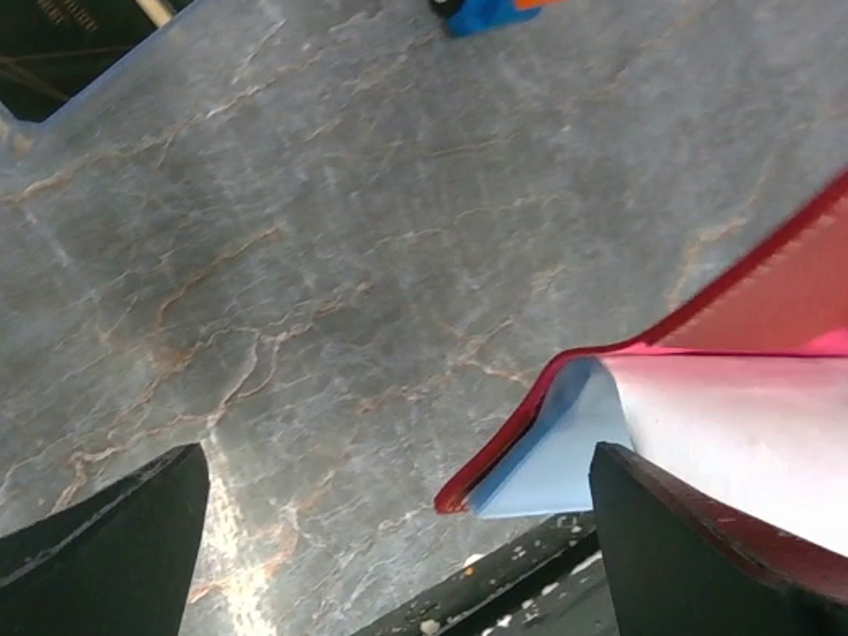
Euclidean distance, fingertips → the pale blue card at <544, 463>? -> Roughly 3.9 centimetres.
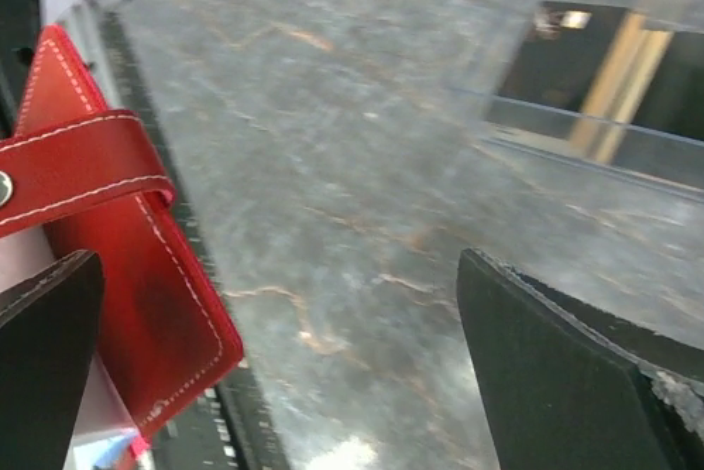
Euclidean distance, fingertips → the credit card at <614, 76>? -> Roughly 26.9 centimetres.
